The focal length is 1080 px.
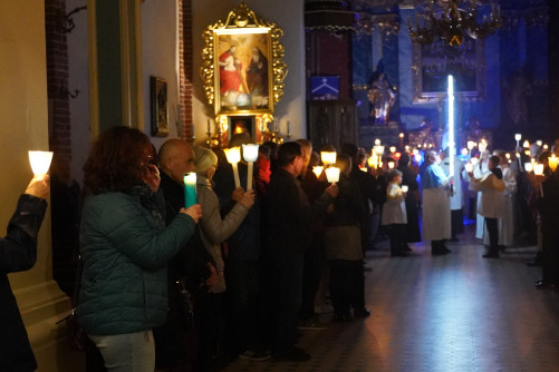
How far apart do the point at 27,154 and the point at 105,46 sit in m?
3.51

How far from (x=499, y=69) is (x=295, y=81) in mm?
14002

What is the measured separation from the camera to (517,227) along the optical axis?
2018cm

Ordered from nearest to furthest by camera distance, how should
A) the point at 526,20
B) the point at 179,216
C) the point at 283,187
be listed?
the point at 179,216, the point at 283,187, the point at 526,20

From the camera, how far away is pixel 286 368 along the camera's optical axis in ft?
29.0

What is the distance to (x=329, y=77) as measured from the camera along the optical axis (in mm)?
23371

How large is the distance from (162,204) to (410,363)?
408 cm

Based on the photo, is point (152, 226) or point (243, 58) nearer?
point (152, 226)

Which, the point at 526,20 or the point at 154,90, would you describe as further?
the point at 526,20

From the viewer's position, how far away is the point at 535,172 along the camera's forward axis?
16026mm

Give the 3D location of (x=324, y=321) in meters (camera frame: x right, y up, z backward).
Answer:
(0.46, -1.41, -11.22)

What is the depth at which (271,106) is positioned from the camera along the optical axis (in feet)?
55.2

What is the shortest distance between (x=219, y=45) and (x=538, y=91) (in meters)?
15.0

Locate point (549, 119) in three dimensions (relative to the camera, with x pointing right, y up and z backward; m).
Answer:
(7.42, 1.83, -29.34)

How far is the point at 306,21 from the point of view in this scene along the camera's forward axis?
58.2 feet

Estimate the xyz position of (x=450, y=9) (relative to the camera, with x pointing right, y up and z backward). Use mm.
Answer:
(3499, 3628, -22028)

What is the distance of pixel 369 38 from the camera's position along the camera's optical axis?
3076 cm

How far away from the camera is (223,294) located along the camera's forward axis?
28.0 ft

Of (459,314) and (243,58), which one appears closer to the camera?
(459,314)

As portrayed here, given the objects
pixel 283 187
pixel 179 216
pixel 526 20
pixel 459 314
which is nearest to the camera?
pixel 179 216

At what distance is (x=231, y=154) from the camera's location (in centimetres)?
686

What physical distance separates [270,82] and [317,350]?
790 cm

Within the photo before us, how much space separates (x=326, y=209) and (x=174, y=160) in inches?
170
